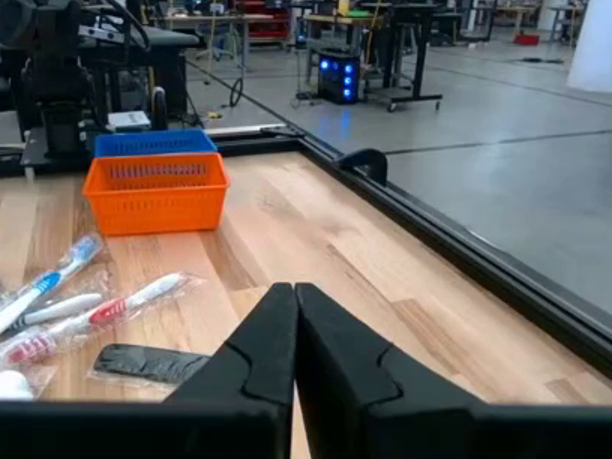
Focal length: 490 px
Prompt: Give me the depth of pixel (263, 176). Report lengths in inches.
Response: 27.7

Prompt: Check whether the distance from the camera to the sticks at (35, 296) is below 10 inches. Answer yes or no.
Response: No

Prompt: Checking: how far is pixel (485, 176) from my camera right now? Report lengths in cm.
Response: 346.1

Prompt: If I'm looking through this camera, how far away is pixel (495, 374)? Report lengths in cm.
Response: 36.5

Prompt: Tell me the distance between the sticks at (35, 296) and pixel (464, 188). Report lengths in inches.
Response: 123.1

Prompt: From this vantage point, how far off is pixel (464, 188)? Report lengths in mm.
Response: 3244

